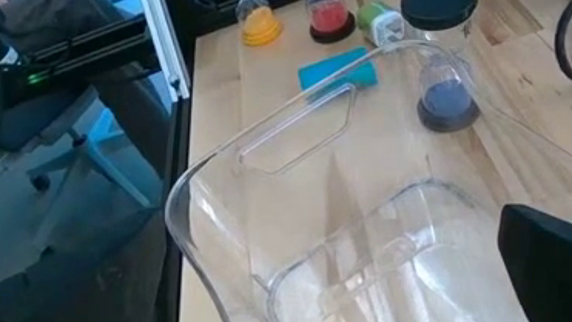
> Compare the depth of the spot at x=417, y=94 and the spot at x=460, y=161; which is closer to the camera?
spot at x=460, y=161
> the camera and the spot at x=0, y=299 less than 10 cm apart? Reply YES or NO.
YES
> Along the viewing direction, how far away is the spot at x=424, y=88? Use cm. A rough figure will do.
34
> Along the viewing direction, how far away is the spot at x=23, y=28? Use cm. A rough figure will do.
64
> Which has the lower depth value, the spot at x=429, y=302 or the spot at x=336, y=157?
spot at x=429, y=302
